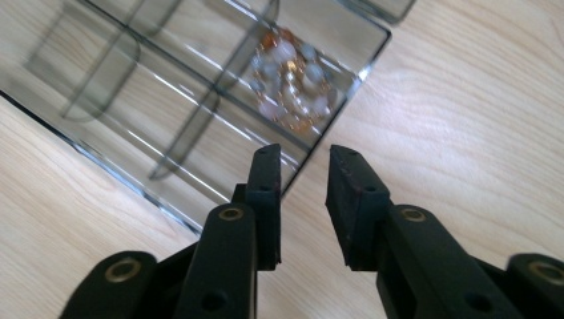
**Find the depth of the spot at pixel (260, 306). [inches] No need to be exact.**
7in.

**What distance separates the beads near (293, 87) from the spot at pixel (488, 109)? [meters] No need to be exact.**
approx 0.12m

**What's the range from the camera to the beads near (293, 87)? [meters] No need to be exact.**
0.17m, roughly.

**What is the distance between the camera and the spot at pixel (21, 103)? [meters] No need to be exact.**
The depth is 0.18m.

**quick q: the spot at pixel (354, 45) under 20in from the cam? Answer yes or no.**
Yes

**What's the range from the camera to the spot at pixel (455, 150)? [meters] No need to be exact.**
It's roughly 0.17m from the lens.

